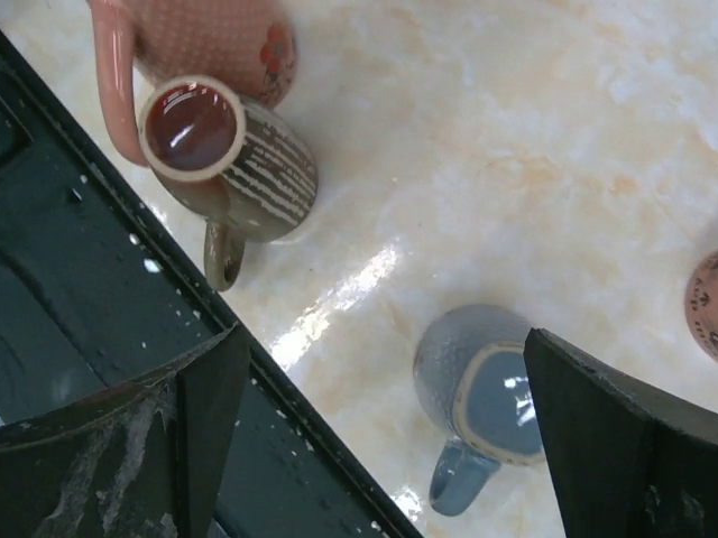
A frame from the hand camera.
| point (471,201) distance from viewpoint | 263 mm |
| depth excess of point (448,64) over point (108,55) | 72 mm |
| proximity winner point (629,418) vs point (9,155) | Point (629,418) |
